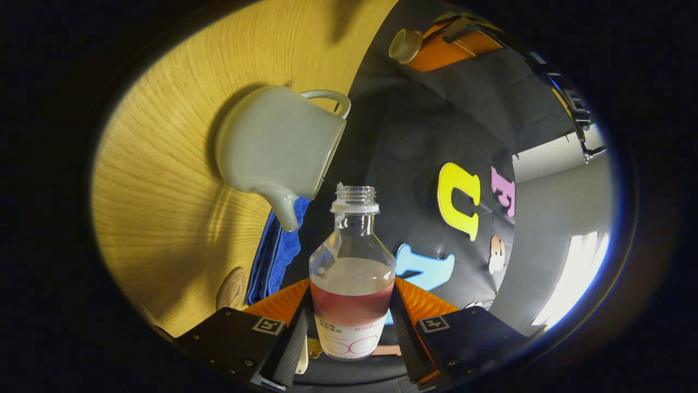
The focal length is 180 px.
For this image, determine the depth of point (290, 152). Measure in millimeters. Tell me briefly. -> 86 mm.
Depth estimate for point (353, 118), please. Measure in millimeters. Tell me briefly. -> 500 mm, roughly.
what depth is point (381, 308) at
Measure in millimeters. Tell me briefly. -> 100 mm from the camera.
